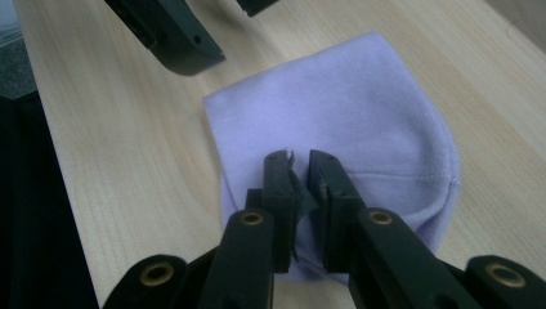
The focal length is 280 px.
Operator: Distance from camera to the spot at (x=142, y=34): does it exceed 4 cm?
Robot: yes
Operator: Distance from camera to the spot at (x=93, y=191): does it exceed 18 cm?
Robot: no
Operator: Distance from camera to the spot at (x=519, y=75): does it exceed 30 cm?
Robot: no
